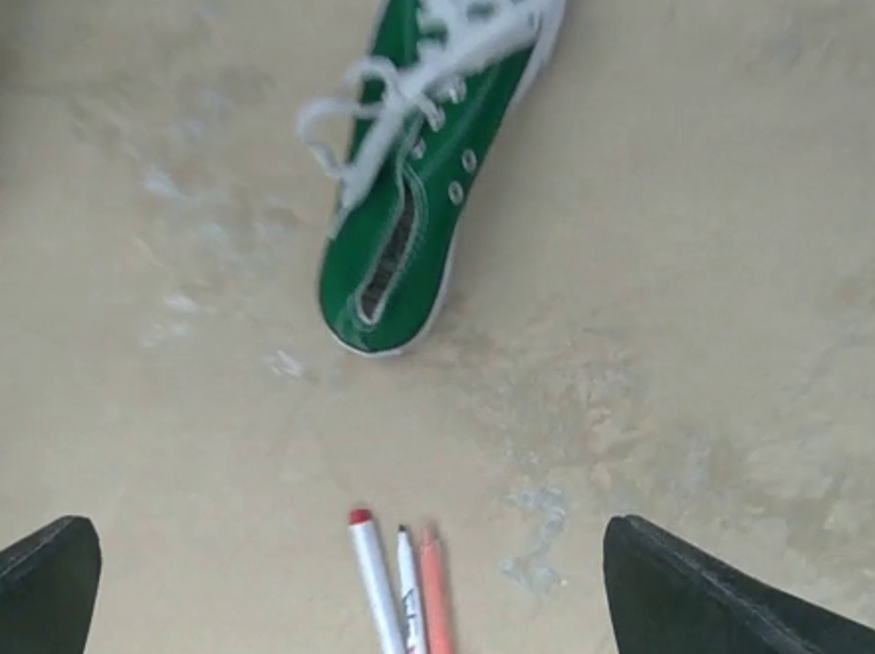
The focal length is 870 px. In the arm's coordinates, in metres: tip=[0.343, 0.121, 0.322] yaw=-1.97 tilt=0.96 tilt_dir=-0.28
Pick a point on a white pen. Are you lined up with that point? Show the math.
White pen: at (368, 547)
Where the gripper would land if it went straight down: (458, 505)
Gap right in the image ~ -0.048 m
Gap up in the image ~ -0.022 m
Image right, in the arm's axes = (cos(yaw), sin(yaw)) = (cos(-1.97), sin(-1.97)) = (-0.389, -0.921)
Image up, in the arm's axes = (-sin(yaw), cos(yaw)) = (0.921, -0.389)
Move = gap right * image right + gap up * image up = -0.048 * (-0.389, -0.921) + (-0.022) * (0.921, -0.389) = (-0.002, 0.053) m
New position = tip + move = (0.343, 0.121) + (-0.002, 0.053) = (0.341, 0.174) m
Distance to move = sqrt((-0.002)**2 + 0.053**2) = 0.053 m
Lined up (within 0.02 m)? 0.053 >= 0.02, so no
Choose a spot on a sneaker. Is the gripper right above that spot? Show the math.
Sneaker: at (473, 4)
Where the gripper would land if it went straight down: (458, 505)
Gap right in the image ~ 0.013 m
Gap up in the image ~ 0.244 m
Image right, in the arm's axes = (cos(yaw), sin(yaw)) = (cos(-1.97), sin(-1.97)) = (-0.389, -0.921)
Image up, in the arm's axes = (-sin(yaw), cos(yaw)) = (0.921, -0.389)
Move = gap right * image right + gap up * image up = 0.013 * (-0.389, -0.921) + 0.244 * (0.921, -0.389) = (0.220, -0.107) m
New position = tip + move = (0.343, 0.121) + (0.220, -0.107) = (0.563, 0.014) m
Distance to move = sqrt(0.220**2 + (-0.107)**2) = 0.245 m
Lined up (within 0.02 m)? 0.245 >= 0.02, so no
